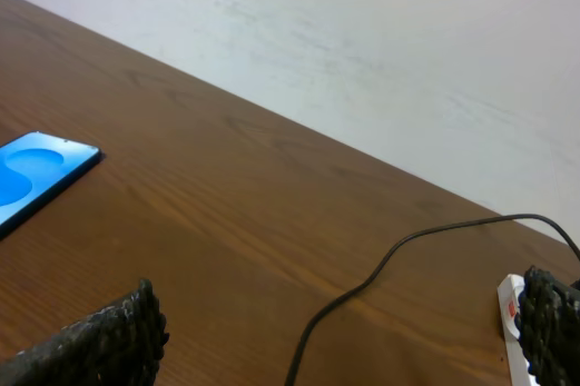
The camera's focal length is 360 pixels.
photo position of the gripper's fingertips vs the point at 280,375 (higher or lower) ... Higher.
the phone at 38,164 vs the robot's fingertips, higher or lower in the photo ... Higher.
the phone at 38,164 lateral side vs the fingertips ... Left.
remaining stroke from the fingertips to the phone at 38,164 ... 9 inches.
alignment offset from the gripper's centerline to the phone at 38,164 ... Left 11 inches; down 2 inches.
